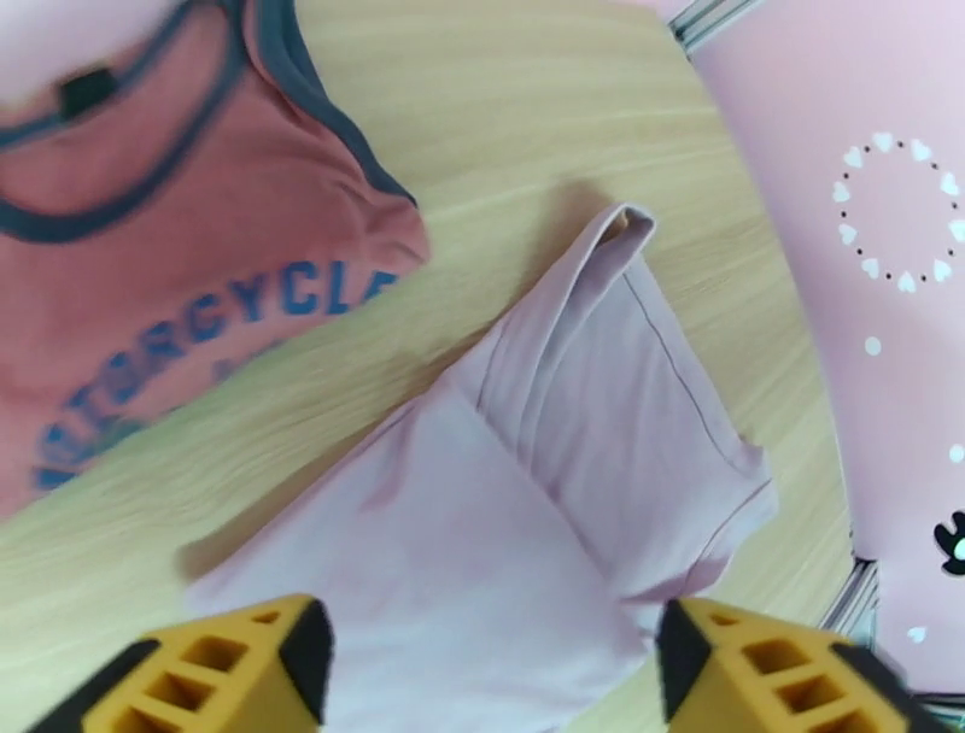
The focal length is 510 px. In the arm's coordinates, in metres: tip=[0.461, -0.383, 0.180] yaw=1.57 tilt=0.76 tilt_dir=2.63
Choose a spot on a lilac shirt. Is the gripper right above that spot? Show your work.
Lilac shirt: pixel (542, 484)
Spot straight below the gripper: (348, 524)
Error right in the picture ≈ 0.110 m
Error up in the picture ≈ 0.021 m
Picture right, in the arm's axes = (cos(yaw), sin(yaw)) = (cos(1.57), sin(1.57)) = (0.001, 1.000)
Picture up, in the arm's axes = (-sin(yaw), cos(yaw)) = (-1.000, 0.001)
Move = error right × picture right + error up × picture up = 0.110 × (0.001, 1.000) + 0.021 × (-1.000, 0.001) = (-0.021, 0.110) m
New position = tip + move = (0.461, -0.383) + (-0.021, 0.110) = (0.440, -0.273) m
Length of the move = √((-0.021)² + 0.110²) = 0.112 m
Lined up (within 0.02 m)? 0.112 ≥ 0.02, so no
